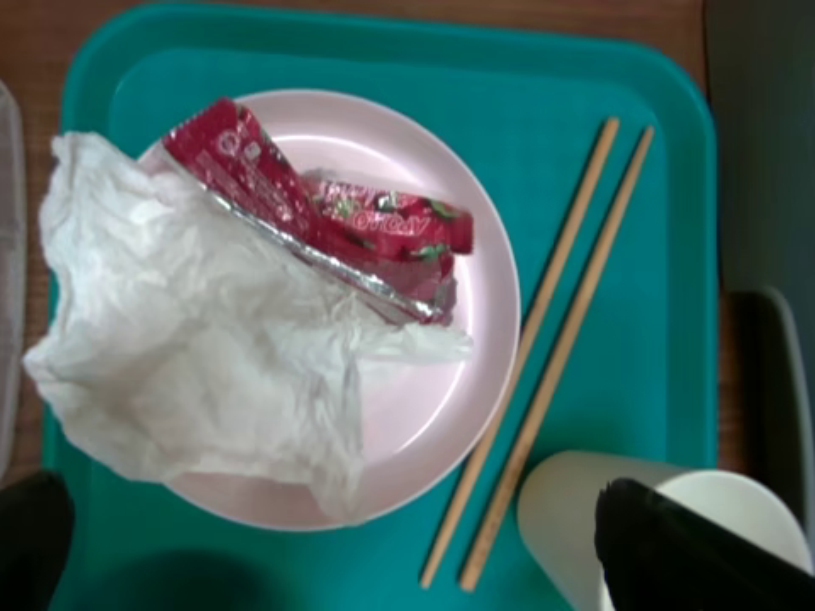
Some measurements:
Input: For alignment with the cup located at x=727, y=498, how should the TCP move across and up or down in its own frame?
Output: Right: 13.3 cm, then down: 6.7 cm
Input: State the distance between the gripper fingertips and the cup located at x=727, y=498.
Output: Around 16.4 cm
